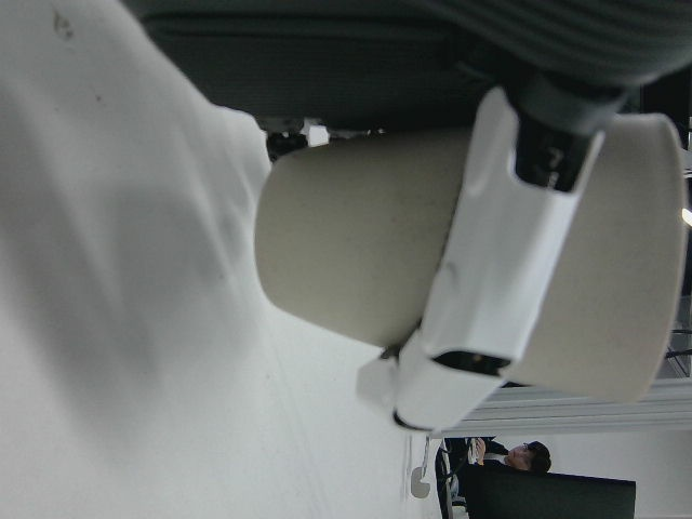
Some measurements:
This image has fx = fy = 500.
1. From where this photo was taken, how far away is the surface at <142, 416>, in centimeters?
Maybe 16.8 cm.
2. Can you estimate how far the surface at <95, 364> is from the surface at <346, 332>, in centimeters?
Roughly 8.3 cm in a straight line.
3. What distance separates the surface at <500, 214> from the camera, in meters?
It's 0.077 m away.
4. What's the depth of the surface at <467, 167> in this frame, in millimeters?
The surface at <467, 167> sits about 85 mm away.
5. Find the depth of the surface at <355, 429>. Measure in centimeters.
Somewhere near 40.6 cm.
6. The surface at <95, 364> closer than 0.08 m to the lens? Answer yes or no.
No
